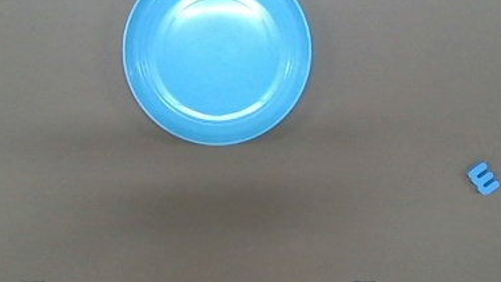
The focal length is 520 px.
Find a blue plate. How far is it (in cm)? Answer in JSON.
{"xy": [217, 38], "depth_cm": 55.8}
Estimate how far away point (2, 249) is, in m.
0.590
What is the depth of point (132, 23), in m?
0.540
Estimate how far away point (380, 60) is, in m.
0.573
